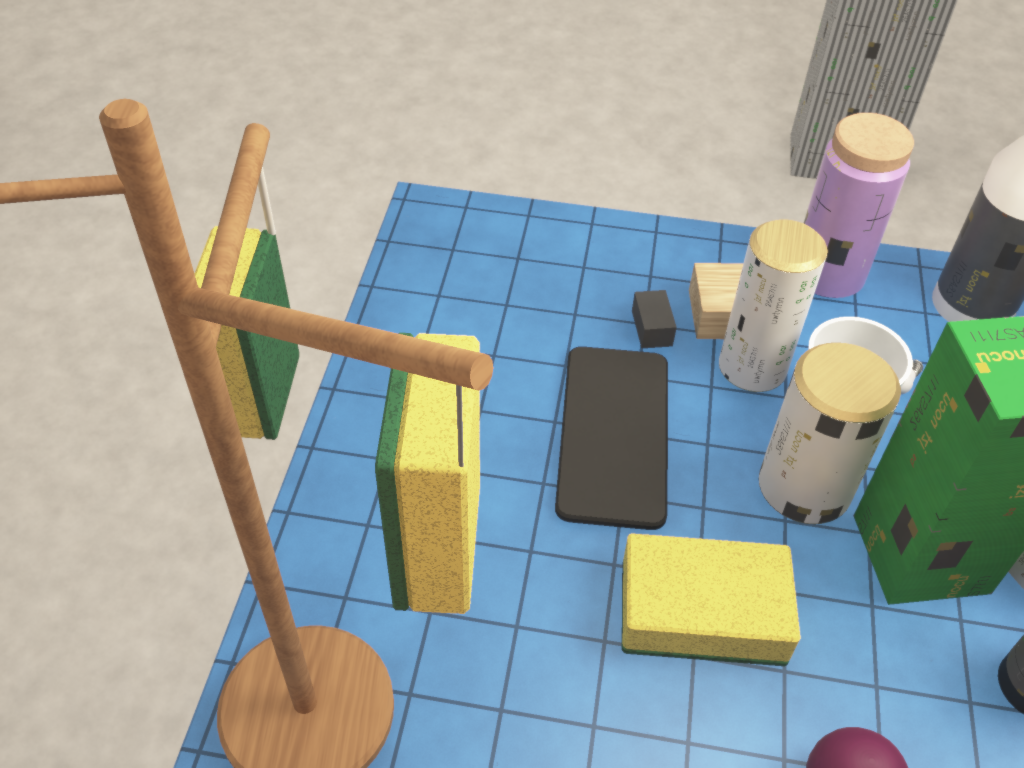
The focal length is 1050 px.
Which is the closer of the two, the sponge seen at column 709, row 600 or the phone seen at column 614, row 439?
the sponge
is the surface at column 460, row 411 more distant from the lens than the can seen at column 771, row 304
no
Range to the jar seen at column 857, row 197 (cm)?
79.2 centimetres
Farther one, the surface at column 614, row 528 or the surface at column 152, row 177?
the surface at column 614, row 528
